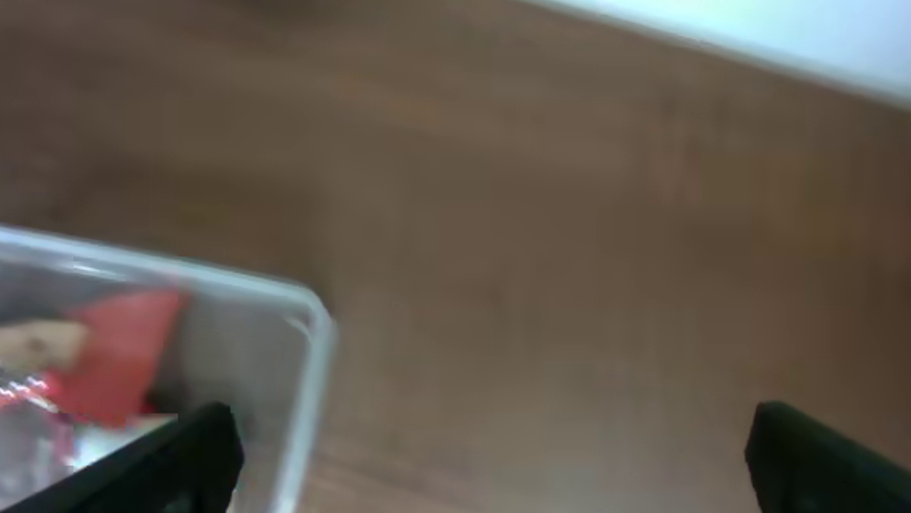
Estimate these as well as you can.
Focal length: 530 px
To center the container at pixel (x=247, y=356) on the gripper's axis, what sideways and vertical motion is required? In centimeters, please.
To line the gripper up with the container at pixel (x=247, y=356) in its own frame, it should move 17.5 centimeters to the left and 16.8 centimeters down.
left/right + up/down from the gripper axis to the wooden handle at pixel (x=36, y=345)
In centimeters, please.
Shift 30.1 centimeters to the left and 14.0 centimeters down.
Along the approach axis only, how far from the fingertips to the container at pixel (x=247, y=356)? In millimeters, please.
Roughly 239 millimeters ahead of the tips.
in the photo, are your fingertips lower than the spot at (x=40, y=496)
No.
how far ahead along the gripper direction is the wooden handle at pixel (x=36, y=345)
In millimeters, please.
About 213 millimeters.
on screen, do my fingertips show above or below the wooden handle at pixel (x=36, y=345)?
In the image, the fingertips are below the wooden handle at pixel (x=36, y=345).
